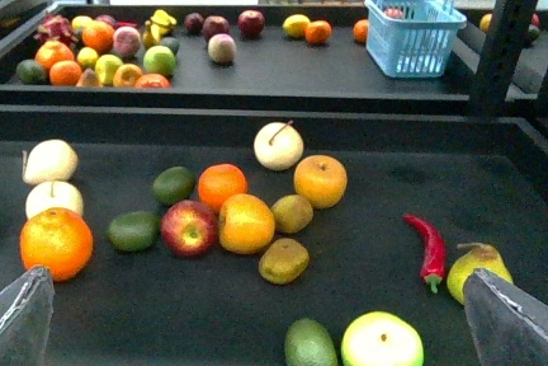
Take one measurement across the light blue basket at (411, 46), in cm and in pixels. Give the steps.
True span ≈ 25.9 cm
Edges: (370, 25), (466, 22)
Span in the image = √((466 − 370)² + (25 − 22)²) = 96 px
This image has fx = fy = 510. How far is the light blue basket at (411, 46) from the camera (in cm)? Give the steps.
Depth = focal length × true span / span in the image = 510 × 25.9 / 96 = 137.6 cm
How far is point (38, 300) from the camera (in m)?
0.10
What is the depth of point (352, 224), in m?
0.78
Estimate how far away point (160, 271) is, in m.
0.69
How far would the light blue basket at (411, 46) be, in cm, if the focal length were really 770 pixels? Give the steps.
Depth = focal length × true span / span in the image = 770 × 25.9 / 96 = 207.7 cm
